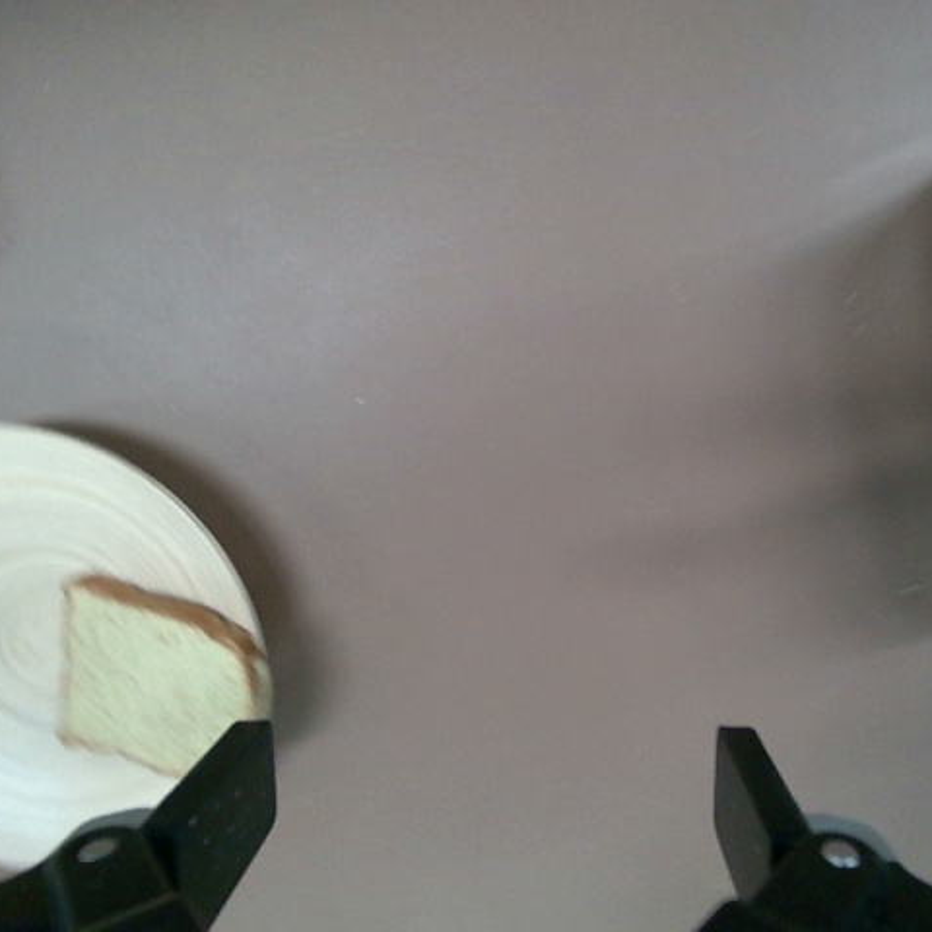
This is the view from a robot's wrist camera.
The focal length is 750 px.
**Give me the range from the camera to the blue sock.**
No blue sock visible

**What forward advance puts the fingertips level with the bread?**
Roughly 11.9 inches

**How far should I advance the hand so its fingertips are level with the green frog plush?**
Not in view

